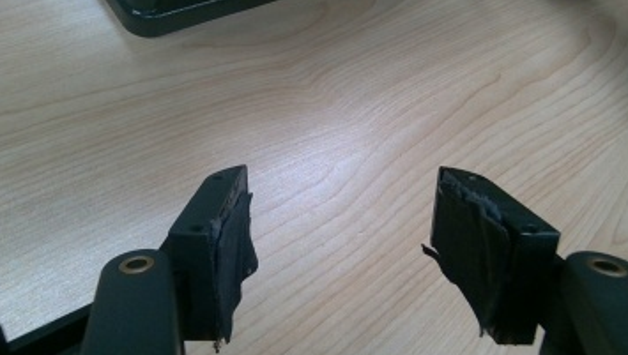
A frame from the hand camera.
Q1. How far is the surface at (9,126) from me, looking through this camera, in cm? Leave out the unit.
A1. 15.7

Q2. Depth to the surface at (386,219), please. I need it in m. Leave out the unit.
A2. 0.196

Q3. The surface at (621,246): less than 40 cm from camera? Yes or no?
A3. Yes

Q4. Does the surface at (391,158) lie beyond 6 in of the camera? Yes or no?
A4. Yes

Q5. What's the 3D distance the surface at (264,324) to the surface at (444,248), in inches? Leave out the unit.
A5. 3.6

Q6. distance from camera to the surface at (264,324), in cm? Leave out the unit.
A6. 15.6

